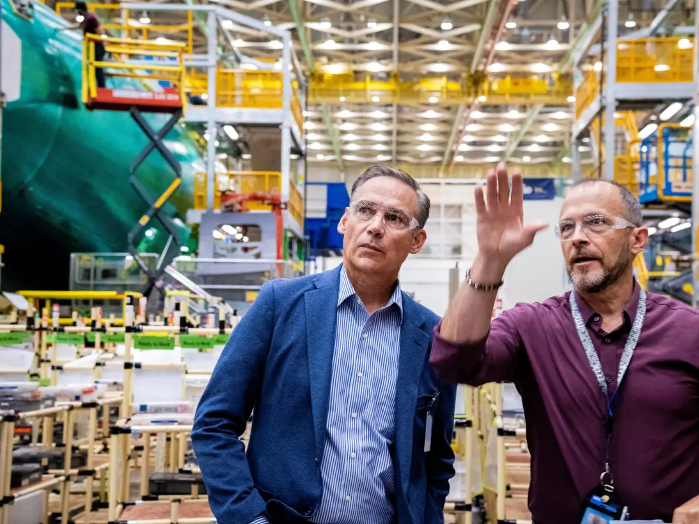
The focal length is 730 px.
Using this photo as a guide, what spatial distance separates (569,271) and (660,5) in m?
23.4

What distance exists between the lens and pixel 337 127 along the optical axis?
3352 centimetres

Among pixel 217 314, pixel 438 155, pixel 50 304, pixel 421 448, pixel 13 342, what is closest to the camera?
pixel 421 448

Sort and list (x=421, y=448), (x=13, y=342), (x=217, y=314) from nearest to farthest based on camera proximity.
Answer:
(x=421, y=448)
(x=13, y=342)
(x=217, y=314)

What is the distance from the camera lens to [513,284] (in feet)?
83.3

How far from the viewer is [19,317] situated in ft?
48.3

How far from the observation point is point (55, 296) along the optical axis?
1710cm

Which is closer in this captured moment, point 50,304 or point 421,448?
point 421,448

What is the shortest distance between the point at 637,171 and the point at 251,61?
42.9 feet

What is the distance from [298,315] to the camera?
7.52 ft

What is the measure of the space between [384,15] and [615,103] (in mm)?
10867

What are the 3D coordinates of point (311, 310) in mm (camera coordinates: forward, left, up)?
(2302, 120, -152)

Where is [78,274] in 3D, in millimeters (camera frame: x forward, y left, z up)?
(17813, 6522, -301)

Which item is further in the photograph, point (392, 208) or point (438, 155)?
point (438, 155)

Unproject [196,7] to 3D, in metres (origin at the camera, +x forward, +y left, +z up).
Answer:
(17.07, 3.54, 5.90)

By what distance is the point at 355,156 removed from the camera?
3941cm

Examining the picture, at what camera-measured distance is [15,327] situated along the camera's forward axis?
800 cm

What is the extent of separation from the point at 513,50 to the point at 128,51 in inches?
570

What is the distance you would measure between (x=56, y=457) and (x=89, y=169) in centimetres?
1418

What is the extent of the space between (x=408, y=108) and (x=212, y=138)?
14131 mm

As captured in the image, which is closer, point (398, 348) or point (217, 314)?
point (398, 348)

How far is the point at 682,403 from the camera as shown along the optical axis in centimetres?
204

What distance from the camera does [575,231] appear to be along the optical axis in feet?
7.27
